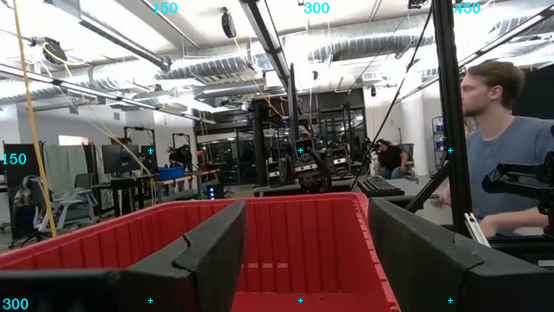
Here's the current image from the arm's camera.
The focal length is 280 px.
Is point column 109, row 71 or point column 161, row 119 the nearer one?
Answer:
point column 109, row 71
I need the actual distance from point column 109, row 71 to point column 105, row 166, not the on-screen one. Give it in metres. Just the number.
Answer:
1.85
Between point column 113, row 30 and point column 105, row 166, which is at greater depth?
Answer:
point column 105, row 166
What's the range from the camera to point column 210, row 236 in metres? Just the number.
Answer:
0.07
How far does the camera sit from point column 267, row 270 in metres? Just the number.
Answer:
0.59
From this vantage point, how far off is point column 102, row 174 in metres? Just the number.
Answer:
4.42
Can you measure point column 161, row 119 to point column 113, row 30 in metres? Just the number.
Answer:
2.87
